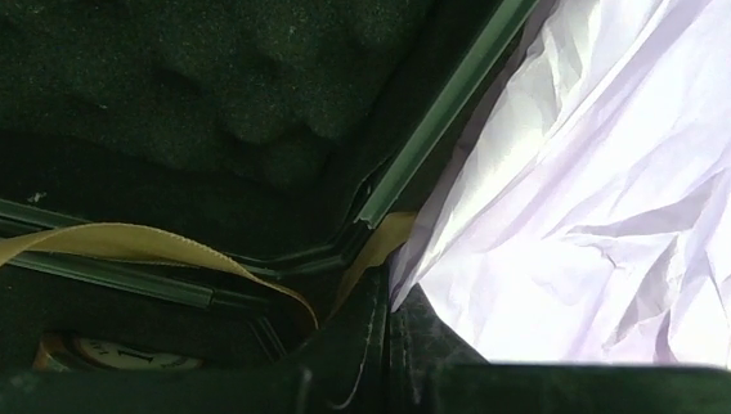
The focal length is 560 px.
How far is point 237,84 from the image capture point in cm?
11.7

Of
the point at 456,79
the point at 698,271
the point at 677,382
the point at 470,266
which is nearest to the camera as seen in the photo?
the point at 677,382

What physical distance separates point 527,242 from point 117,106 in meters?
0.116

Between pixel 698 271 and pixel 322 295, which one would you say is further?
pixel 698 271

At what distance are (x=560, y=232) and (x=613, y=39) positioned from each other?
0.062 m

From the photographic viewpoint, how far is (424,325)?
101 mm

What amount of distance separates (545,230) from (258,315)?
0.089m

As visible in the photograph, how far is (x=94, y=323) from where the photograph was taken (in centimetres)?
12.2

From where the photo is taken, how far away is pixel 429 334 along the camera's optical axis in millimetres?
96

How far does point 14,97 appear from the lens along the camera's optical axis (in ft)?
0.364

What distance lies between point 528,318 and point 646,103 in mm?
75

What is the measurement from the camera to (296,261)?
125 mm

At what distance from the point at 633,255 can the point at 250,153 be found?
129 millimetres

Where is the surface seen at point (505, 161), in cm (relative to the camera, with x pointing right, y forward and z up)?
(3.2, 12.7, 1.1)

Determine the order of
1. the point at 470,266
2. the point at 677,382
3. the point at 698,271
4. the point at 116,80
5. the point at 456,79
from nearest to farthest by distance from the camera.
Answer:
1. the point at 677,382
2. the point at 456,79
3. the point at 116,80
4. the point at 470,266
5. the point at 698,271

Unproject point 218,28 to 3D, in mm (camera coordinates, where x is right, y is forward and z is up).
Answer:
(-28, 108, 34)

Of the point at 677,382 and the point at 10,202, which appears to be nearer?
the point at 677,382

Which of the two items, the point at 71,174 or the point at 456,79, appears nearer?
the point at 456,79

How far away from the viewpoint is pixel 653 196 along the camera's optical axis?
0.572ft

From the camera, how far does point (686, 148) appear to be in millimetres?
171

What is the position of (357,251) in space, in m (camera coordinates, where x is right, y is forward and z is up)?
(-0.002, 0.123, -0.010)

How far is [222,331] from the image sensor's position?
0.131 metres

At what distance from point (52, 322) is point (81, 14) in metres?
0.063
